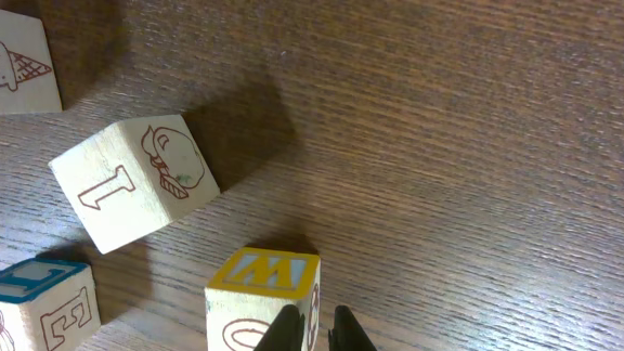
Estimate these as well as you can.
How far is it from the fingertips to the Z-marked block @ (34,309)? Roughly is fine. Approx. 98mm.
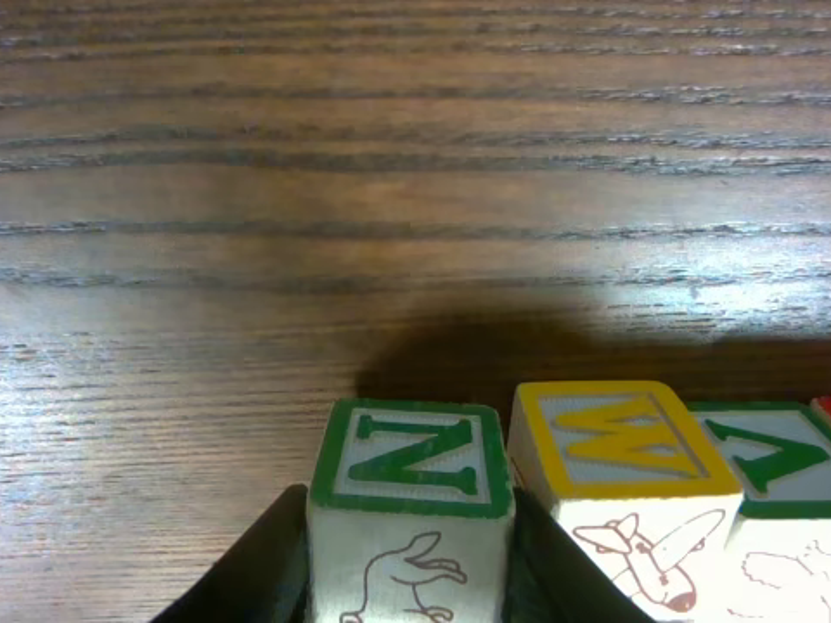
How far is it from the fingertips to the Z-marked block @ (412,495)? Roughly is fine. Approx. 19mm.
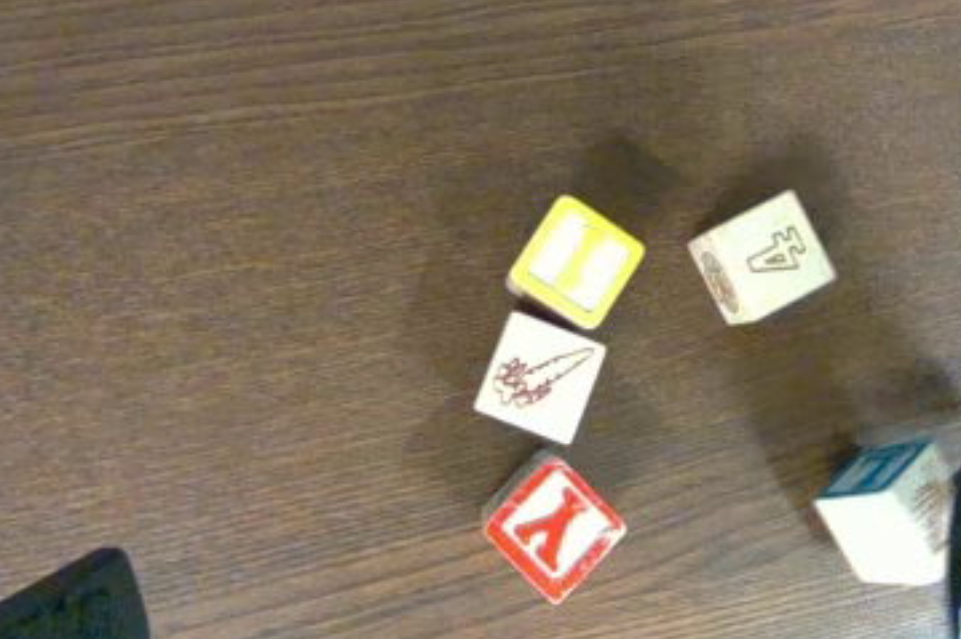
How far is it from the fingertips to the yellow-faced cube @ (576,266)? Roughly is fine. Approx. 162mm.
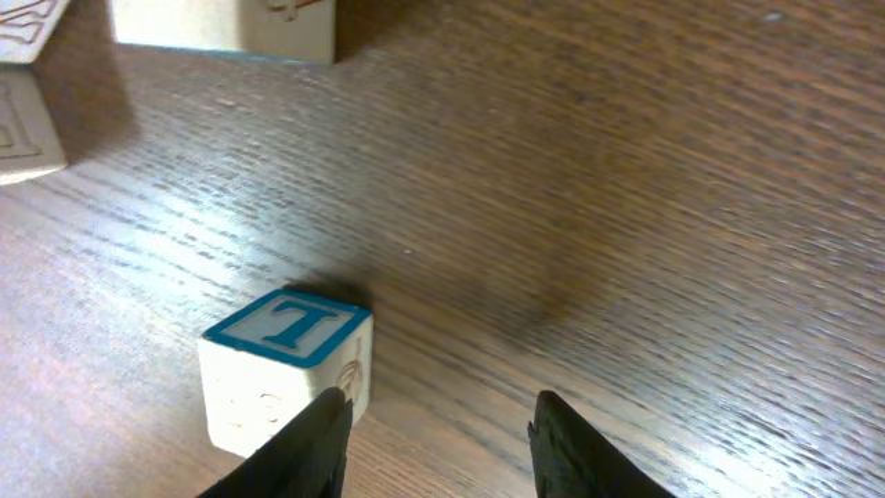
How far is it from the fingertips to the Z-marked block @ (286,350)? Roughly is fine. Approx. 35mm.
